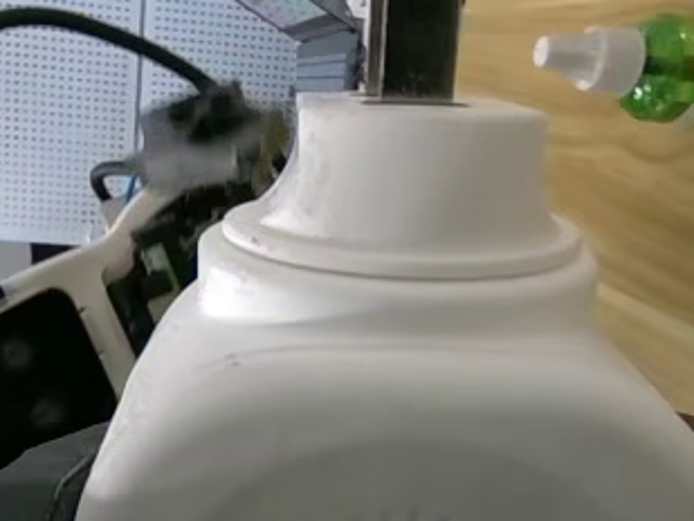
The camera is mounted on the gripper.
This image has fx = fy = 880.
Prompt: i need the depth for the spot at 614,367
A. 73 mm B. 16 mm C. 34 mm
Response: A

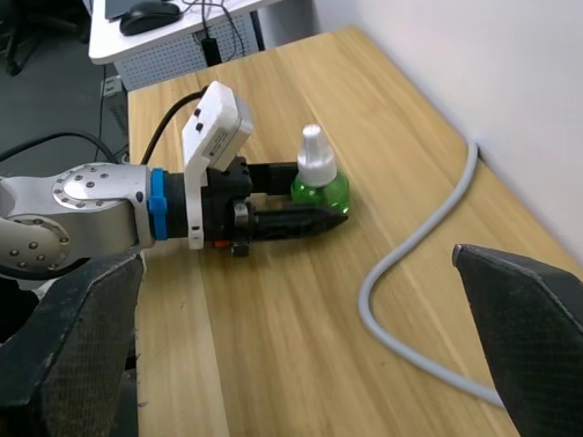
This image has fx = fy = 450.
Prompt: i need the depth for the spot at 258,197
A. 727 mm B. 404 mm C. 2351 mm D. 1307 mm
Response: B

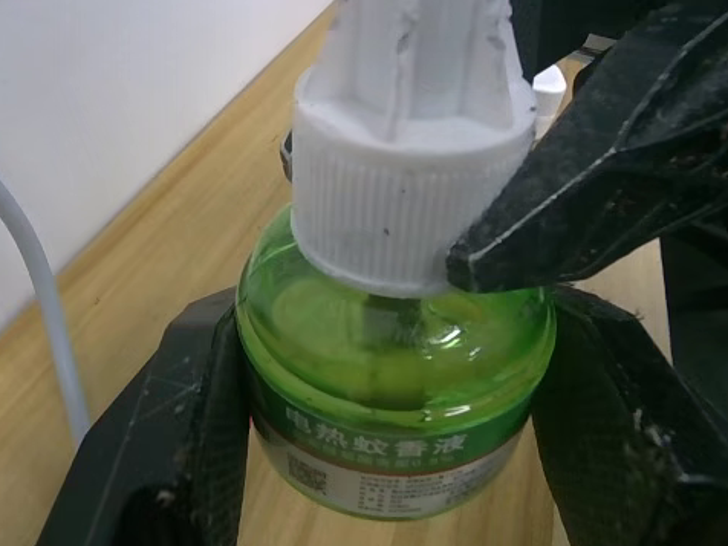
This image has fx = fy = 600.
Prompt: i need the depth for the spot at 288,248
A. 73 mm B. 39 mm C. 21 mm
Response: A

